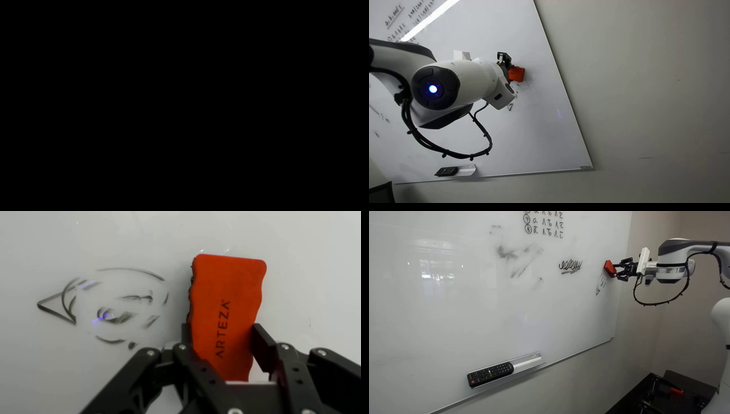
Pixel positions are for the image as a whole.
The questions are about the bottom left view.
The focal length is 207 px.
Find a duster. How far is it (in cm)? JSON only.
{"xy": [227, 284], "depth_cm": 14.8}
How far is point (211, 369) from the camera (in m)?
0.096
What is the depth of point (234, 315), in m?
0.152
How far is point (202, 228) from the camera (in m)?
0.196
